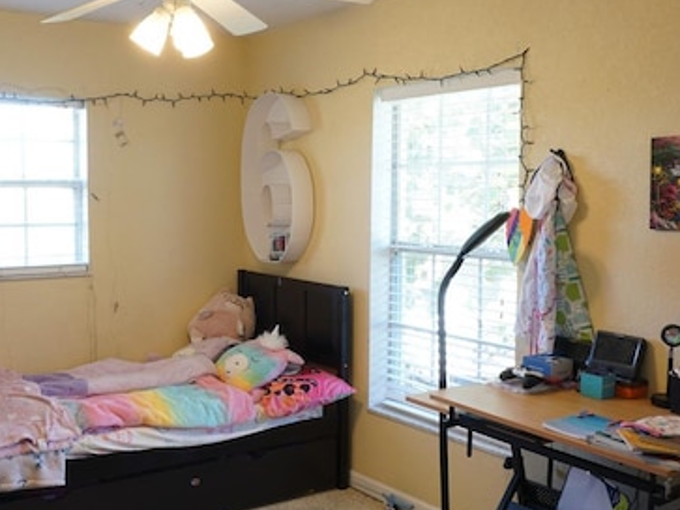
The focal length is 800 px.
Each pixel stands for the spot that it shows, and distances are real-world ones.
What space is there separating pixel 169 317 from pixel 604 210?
261 centimetres

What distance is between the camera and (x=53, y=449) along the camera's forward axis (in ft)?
10.4

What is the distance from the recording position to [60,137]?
4.28m

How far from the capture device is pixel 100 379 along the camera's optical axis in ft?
12.8

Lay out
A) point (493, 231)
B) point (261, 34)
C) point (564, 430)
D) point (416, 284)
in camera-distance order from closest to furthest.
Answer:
point (564, 430) → point (493, 231) → point (416, 284) → point (261, 34)

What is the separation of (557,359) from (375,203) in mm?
1287

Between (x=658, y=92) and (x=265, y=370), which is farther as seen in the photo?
(x=265, y=370)

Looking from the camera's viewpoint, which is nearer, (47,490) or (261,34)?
(47,490)

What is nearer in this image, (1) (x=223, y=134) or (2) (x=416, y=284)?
(2) (x=416, y=284)

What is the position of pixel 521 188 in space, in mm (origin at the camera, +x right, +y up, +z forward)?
(735, 271, 3329)

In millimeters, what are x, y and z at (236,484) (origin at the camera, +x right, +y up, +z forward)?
(-494, -1097, 3796)

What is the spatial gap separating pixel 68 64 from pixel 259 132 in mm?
1117

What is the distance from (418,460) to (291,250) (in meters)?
1.31

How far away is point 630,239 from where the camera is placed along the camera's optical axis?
2966mm

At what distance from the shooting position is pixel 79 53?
4.27 meters

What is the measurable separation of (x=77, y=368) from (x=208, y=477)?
40.3 inches

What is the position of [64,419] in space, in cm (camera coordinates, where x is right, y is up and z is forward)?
(-117, -70, 332)

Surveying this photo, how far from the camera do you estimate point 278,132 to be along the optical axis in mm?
4457

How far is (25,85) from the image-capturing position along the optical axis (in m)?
4.10

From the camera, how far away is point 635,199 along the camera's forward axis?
294cm

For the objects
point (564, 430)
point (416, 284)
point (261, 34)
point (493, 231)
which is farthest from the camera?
point (261, 34)

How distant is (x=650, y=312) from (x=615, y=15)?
3.51 feet

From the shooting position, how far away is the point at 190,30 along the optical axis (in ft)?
8.59
